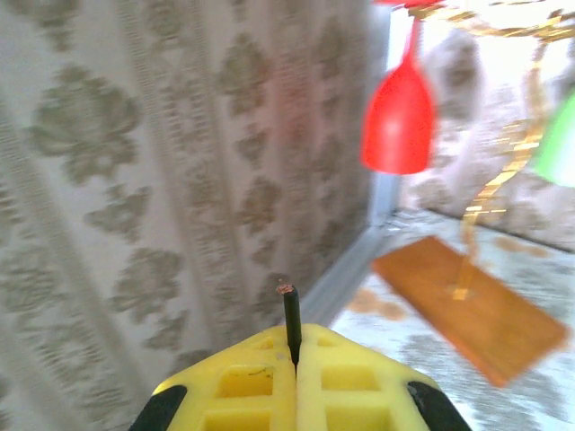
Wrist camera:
how much farther the red cup near (397, 118) is than pixel (182, 233) (centimetres) ... 6
pixel (350, 256) to the red cup near (397, 118) straight line (centimetres) ... 28
estimated depth of pixel (530, 392) (centimetres) ... 35
which farther pixel (531, 408) or pixel (350, 256) ... pixel (350, 256)
pixel (530, 392) to pixel (182, 233) straight line (centimetres) ... 38
straight-line distance pixel (531, 408) to pixel (280, 256) (centimetres) ... 30
depth to pixel (280, 256) (centimetres) ... 45
